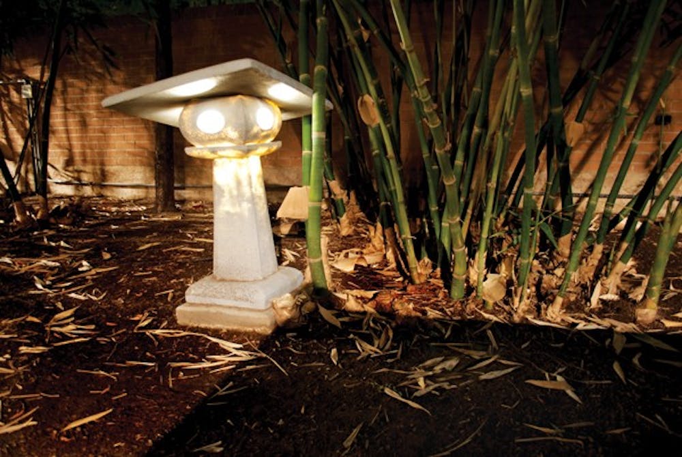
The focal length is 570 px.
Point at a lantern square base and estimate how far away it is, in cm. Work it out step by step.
Position in the image: (236, 302)
Opposite edges: (175, 314), (302, 282)
Size in the image = sqrt((302 - 175)^2 + (314 - 282)^2) = 131 px
True size ≈ 40.0 cm
Depth = focal length * true size / size in the image = 570 * 40.0 / 131 = 174.0 cm
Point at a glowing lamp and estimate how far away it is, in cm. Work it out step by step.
Position in the image: (239, 198)
Opposite edges: (217, 65), (247, 329)
Size in the image = sqrt((247 - 217)^2 + (329 - 65)^2) = 266 px
True size ≈ 79.0 cm
Depth = focal length * true size / size in the image = 570 * 79.0 / 266 = 169.3 cm
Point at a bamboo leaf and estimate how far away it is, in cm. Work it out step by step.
Position in the image: (86, 419)
Opposite edges: (61, 430), (113, 409)
Size in the image = sqrt((113 - 61)^2 + (430 - 409)^2) = 56 px
True size ≈ 13.1 cm
Depth = focal length * true size / size in the image = 570 * 13.1 / 56 = 133.3 cm
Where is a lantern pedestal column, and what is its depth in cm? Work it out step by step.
Position in the image: (239, 257)
Opposite edges: (234, 328), (245, 157)
Size in the image = sqrt((245 - 234)^2 + (328 - 157)^2) = 171 px
True size ≈ 52.0 cm
Depth = focal length * true size / size in the image = 570 * 52.0 / 171 = 173.3 cm
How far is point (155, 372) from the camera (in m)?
1.54
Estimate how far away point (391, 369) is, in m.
1.51
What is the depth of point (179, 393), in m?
1.44
